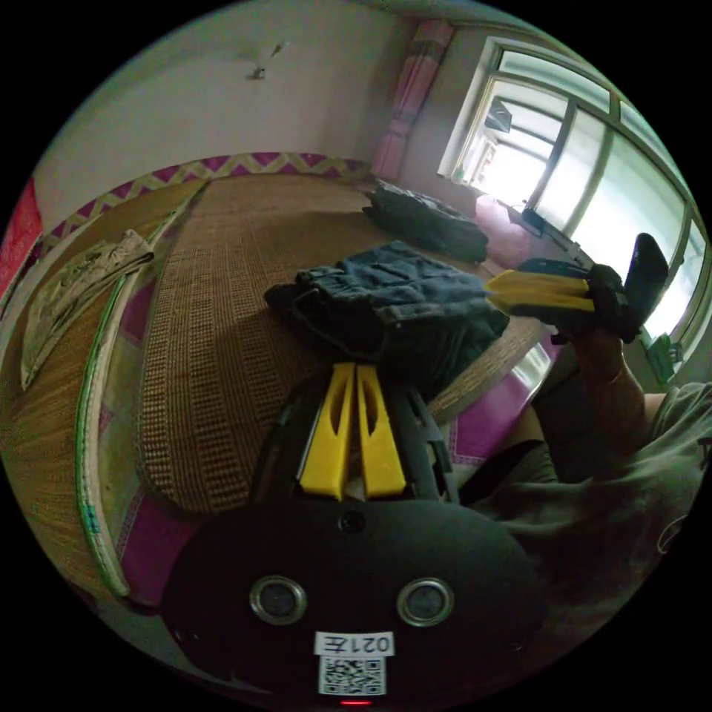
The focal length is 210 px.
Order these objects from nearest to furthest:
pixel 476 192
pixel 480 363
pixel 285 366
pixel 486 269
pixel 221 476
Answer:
pixel 221 476 → pixel 285 366 → pixel 480 363 → pixel 486 269 → pixel 476 192

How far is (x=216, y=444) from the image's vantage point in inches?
5.92

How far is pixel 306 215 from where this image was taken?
0.537m

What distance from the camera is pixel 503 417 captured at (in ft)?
0.854

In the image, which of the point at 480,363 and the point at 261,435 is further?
the point at 480,363

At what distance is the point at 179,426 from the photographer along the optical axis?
146mm

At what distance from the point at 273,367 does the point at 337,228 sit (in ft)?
1.572

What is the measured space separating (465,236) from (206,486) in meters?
0.787

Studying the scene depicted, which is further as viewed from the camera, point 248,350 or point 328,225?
point 328,225

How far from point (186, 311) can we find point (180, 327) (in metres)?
0.031

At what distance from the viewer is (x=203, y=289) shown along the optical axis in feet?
0.847

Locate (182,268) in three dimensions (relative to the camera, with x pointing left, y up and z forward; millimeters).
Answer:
(329, 171, 277)

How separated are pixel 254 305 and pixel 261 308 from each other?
0.014 metres

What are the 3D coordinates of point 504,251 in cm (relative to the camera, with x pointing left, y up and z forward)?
(-69.6, 53.6, 78.5)

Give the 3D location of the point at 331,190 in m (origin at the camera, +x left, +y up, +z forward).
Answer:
(0.159, 0.913, 0.885)

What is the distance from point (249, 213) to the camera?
0.482m

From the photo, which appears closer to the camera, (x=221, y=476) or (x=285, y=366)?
(x=221, y=476)

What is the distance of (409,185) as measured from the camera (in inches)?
52.58

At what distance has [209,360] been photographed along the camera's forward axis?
0.197 meters

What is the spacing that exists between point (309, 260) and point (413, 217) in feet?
1.166

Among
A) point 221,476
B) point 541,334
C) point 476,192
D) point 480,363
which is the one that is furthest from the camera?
point 476,192

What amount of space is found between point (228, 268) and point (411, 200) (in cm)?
50.4

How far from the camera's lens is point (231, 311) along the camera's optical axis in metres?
0.246
